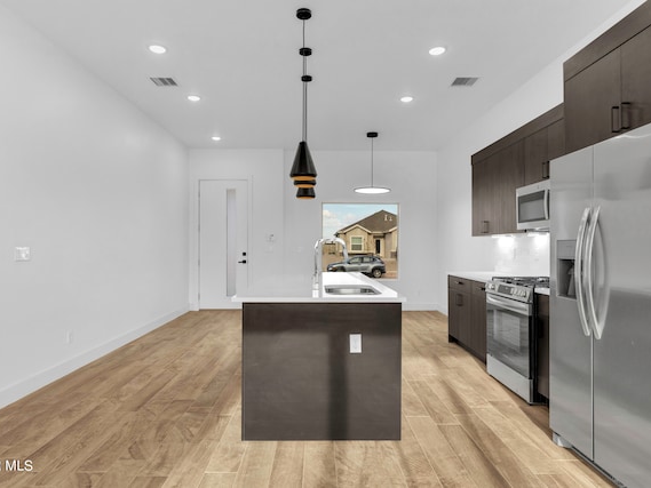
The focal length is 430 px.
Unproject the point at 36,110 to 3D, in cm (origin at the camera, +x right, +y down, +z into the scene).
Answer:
(-239, -110, 350)

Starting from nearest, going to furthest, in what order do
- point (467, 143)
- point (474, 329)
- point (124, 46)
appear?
point (124, 46)
point (474, 329)
point (467, 143)

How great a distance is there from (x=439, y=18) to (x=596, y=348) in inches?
102

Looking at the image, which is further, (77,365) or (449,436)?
(77,365)

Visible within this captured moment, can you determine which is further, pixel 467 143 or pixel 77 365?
pixel 467 143

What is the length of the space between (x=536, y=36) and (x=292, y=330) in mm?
3163

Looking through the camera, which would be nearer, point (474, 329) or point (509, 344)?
point (509, 344)

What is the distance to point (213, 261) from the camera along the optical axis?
766 centimetres

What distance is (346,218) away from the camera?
7940mm

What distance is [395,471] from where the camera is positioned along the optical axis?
227cm

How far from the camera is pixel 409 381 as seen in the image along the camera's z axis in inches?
150

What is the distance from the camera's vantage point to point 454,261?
6.86 m

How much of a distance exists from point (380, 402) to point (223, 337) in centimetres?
331

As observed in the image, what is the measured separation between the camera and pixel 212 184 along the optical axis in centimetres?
765

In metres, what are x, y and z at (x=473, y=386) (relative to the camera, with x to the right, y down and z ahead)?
(1.25, 1.22, 3.67)

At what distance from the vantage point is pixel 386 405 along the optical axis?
2627 mm

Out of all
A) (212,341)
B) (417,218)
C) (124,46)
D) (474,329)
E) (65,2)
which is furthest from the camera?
(417,218)

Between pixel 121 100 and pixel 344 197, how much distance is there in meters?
4.06

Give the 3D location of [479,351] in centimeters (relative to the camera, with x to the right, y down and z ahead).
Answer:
(156, 109, 435)

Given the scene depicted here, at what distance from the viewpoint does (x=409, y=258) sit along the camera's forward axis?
26.0 ft

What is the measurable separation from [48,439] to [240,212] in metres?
5.34

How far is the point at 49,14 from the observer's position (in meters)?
3.27

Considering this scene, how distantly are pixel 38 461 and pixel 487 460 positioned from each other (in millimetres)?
2485
